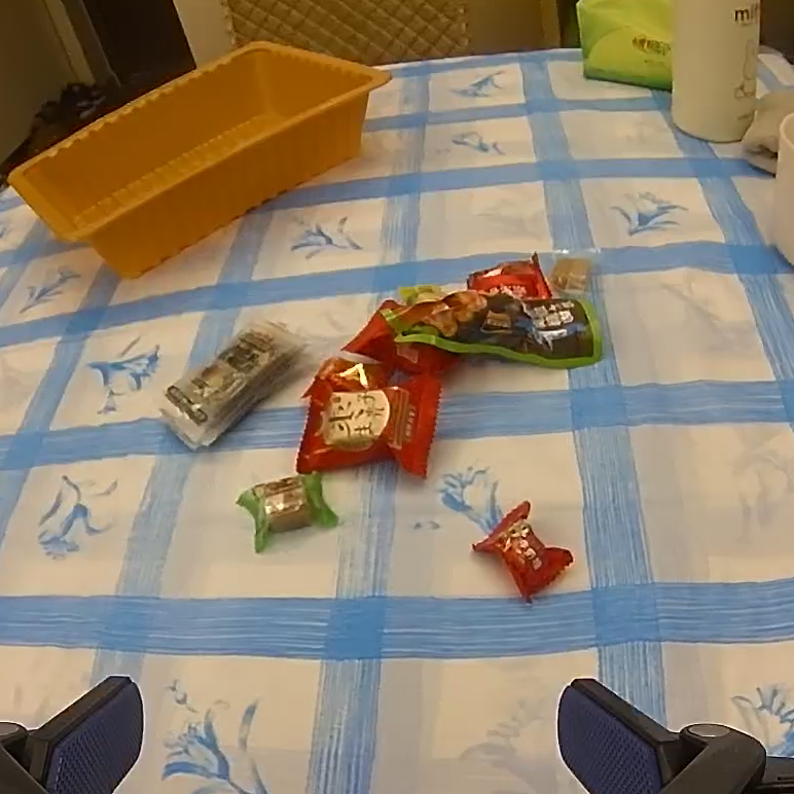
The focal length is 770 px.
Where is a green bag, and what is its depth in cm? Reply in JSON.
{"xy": [623, 17], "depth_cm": 53.1}
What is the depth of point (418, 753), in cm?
28.5
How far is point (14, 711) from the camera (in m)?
0.335
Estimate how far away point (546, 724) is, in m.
0.280
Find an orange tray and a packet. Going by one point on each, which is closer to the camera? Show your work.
Orange tray: at (258, 139), depth ≈ 49.0 cm
Packet: at (218, 394), depth ≈ 40.2 cm
Depths: 40.2 < 49.0
Closer: packet
